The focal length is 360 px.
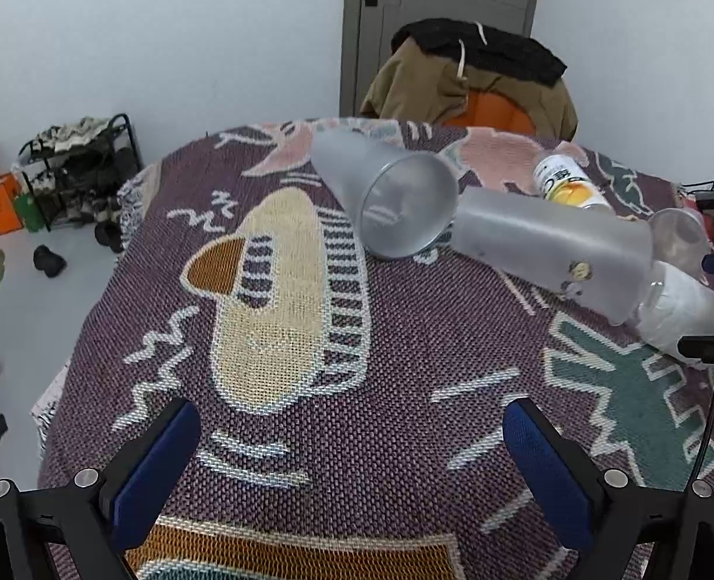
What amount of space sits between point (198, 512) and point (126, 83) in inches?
70.85

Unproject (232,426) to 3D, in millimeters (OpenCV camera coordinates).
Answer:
(-67, 74, 178)

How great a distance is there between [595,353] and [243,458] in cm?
24.8

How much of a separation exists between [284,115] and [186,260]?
1489mm

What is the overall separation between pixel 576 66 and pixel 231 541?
1.660 m

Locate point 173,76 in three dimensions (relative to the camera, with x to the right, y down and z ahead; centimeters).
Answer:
(-81.5, -96.3, 125.9)

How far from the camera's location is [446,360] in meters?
0.218

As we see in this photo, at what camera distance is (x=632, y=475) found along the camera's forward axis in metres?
0.159

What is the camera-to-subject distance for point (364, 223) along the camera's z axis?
0.252 meters

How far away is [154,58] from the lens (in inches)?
46.12

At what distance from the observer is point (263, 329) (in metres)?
0.225

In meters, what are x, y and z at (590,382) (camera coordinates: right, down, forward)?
(0.164, 0.064, 0.209)

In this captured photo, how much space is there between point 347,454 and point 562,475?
0.406 ft

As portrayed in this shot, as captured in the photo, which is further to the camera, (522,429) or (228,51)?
(228,51)

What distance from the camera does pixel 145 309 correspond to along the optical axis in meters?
0.228

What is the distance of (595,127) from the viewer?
1.040 metres

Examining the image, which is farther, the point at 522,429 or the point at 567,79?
the point at 567,79

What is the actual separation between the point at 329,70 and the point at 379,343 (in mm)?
1543

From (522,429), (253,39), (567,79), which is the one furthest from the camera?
(253,39)

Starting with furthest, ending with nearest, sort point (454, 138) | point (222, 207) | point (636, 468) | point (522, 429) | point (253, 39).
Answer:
point (253, 39), point (454, 138), point (222, 207), point (636, 468), point (522, 429)

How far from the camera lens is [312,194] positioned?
1.104ft

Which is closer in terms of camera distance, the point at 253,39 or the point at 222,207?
the point at 222,207

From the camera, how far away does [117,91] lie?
4.019ft
